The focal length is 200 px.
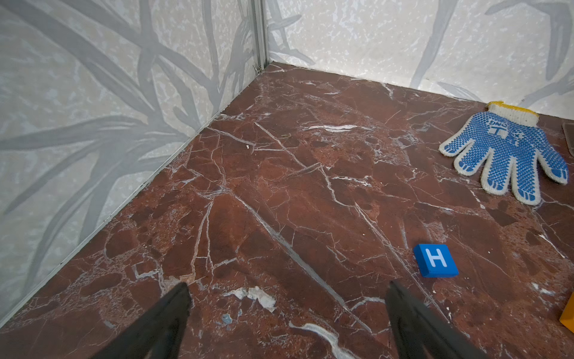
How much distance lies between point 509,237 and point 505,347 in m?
0.119

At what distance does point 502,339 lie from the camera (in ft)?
0.604

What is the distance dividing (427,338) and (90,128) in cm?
39.1

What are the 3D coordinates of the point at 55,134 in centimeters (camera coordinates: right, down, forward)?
(-27.9, -5.0, 24.3)

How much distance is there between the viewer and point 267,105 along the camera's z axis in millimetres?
411

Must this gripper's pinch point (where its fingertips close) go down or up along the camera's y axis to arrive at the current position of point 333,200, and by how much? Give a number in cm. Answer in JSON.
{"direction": "up", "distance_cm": 2.3}

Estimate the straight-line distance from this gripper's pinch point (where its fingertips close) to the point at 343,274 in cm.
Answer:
14.8

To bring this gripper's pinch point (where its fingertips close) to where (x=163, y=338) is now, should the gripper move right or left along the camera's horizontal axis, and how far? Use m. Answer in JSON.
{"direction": "left", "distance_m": 0.047}

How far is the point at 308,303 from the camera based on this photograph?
0.671ft

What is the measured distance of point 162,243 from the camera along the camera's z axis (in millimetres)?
244

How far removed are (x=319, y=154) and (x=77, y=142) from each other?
335 millimetres

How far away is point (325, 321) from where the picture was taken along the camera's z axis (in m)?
0.195

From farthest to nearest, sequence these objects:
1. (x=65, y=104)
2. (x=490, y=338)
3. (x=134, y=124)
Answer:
(x=134, y=124) > (x=65, y=104) > (x=490, y=338)

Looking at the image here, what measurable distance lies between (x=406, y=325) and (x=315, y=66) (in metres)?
0.562

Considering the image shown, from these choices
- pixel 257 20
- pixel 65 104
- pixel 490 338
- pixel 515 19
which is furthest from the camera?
pixel 257 20

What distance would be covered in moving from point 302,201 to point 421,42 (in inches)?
16.21

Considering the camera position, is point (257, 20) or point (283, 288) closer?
point (283, 288)

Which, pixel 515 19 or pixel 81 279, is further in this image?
pixel 515 19

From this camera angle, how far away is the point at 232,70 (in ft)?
1.617

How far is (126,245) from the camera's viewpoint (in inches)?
9.57

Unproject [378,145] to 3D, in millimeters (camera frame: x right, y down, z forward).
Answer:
(155, -51, 336)

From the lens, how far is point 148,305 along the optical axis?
206 mm

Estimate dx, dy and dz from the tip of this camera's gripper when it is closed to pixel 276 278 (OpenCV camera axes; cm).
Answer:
(-1.0, 5.0, 12.4)

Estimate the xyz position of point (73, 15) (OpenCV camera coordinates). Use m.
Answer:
(-0.242, -0.174, 0.229)

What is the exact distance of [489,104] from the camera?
38.3 centimetres

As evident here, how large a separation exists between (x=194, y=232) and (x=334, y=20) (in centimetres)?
49.6

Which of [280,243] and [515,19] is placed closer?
[280,243]
